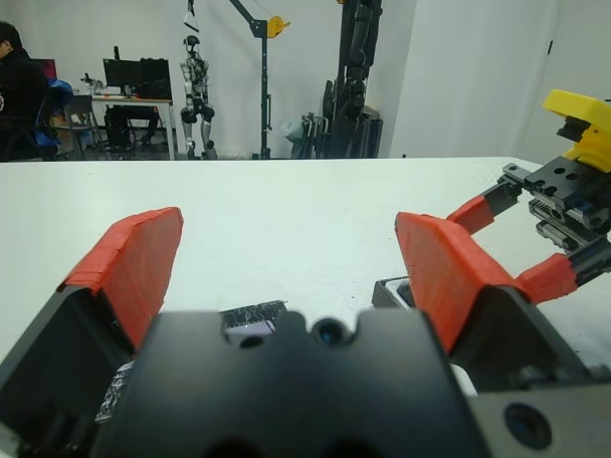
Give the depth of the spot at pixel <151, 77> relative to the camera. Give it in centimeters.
Approx. 307.8 centimeters
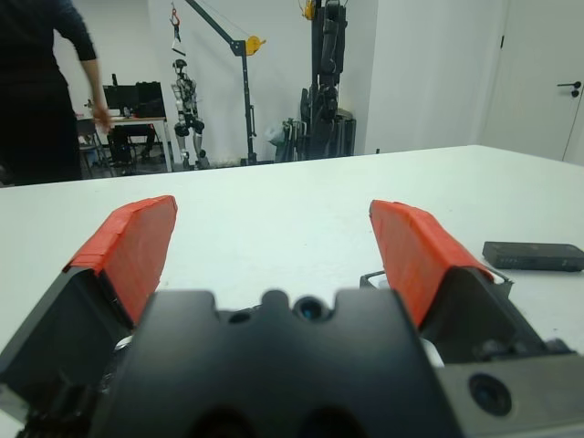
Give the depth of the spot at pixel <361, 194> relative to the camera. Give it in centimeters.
Approx. 47.3 centimeters
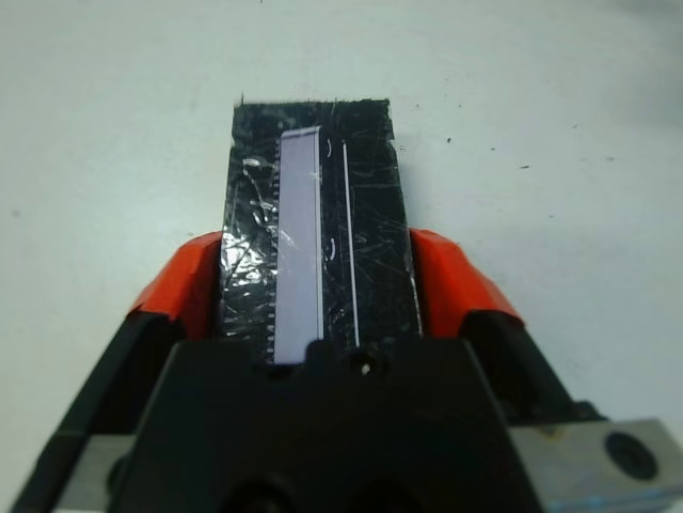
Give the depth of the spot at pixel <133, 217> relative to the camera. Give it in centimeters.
Approx. 14.1 centimeters
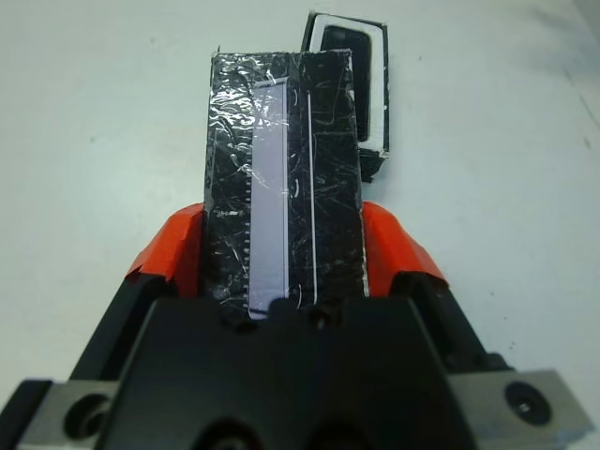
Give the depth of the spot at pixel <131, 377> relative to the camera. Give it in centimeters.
Approx. 4.8 centimeters
